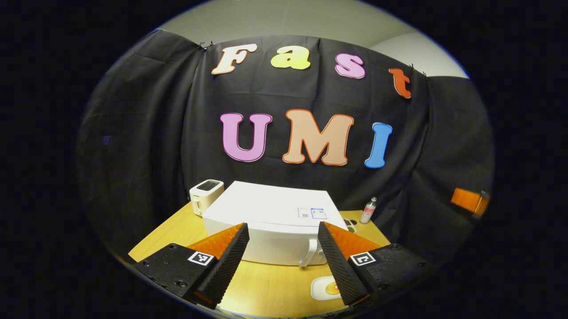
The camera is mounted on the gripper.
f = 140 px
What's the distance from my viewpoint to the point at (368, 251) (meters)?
0.067m
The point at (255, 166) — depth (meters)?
0.794m
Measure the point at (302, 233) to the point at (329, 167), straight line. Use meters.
0.510m
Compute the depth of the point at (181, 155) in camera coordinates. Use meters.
0.799m
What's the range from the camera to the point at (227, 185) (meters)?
0.845m
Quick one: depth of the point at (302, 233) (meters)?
0.311m
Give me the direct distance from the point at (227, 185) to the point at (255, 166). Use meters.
0.245m
